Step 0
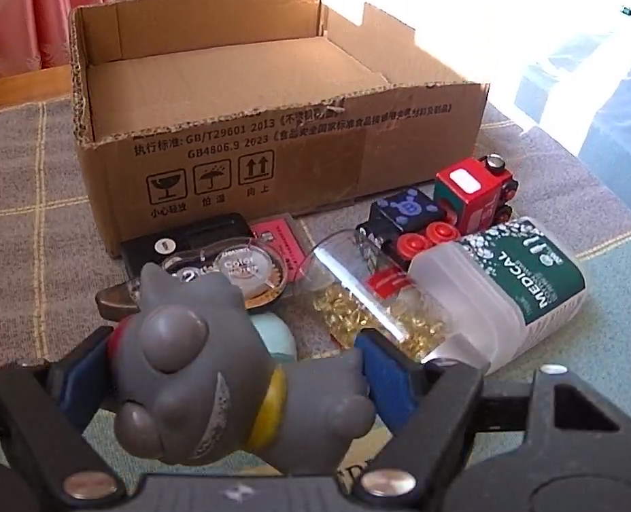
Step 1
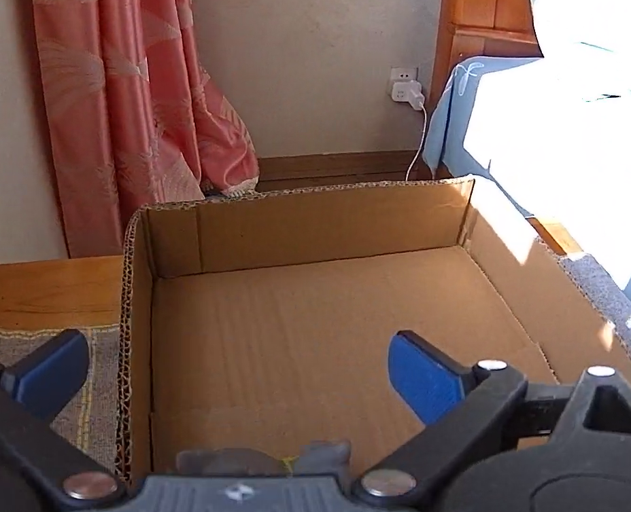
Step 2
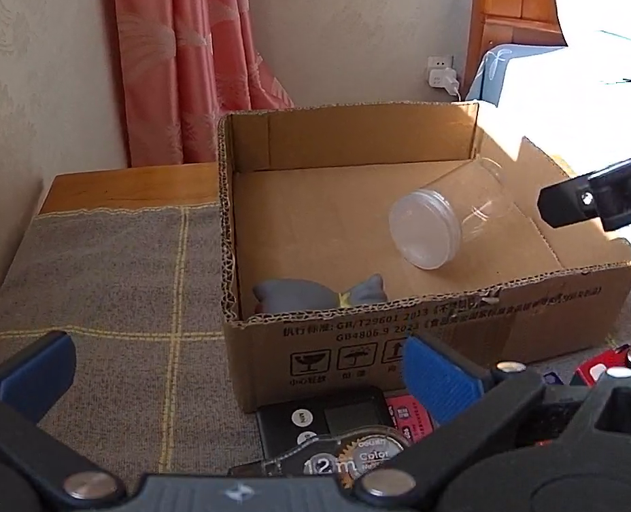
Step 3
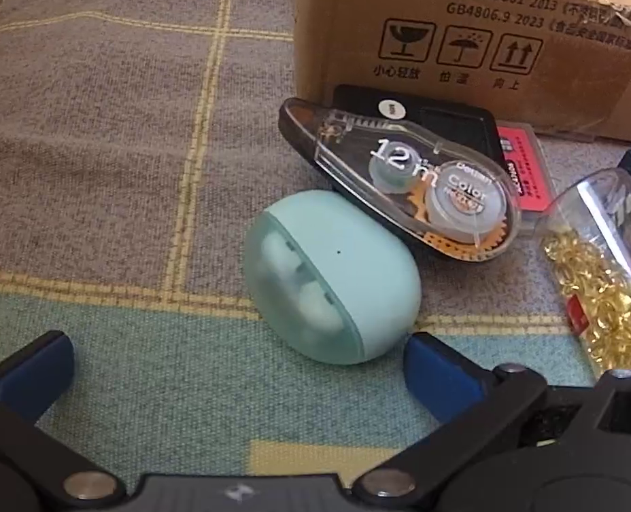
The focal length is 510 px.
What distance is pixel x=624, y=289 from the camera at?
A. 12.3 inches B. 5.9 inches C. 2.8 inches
B
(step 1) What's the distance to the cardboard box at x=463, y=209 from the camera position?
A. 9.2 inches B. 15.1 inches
B
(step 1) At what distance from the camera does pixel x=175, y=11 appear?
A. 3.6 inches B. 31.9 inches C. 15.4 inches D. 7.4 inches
B
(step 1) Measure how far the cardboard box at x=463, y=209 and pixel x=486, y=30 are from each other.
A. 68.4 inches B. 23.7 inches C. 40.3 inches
C
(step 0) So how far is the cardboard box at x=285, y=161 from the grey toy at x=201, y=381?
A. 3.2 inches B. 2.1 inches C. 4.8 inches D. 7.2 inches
D
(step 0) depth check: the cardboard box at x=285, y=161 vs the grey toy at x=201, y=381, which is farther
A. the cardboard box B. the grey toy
A
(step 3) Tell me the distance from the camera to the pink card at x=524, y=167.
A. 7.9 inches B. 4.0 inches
A
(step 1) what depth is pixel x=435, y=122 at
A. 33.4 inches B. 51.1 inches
B
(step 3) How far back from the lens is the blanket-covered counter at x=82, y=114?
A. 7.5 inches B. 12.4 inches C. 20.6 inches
A
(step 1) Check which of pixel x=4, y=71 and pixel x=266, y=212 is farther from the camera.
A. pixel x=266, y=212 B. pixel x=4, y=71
B
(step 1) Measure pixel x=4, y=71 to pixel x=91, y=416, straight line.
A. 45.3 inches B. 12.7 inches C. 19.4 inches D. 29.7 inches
C
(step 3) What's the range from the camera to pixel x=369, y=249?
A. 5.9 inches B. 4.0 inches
A
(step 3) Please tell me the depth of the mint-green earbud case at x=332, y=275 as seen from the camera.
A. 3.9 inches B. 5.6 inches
B
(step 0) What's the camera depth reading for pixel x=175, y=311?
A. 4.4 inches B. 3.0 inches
A
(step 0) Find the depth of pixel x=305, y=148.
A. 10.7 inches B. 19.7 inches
A
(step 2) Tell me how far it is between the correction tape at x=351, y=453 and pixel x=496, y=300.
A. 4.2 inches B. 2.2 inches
A
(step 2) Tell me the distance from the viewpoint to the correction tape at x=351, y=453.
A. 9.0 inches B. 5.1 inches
A
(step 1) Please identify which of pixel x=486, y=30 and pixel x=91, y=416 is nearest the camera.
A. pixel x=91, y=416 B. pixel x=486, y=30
A
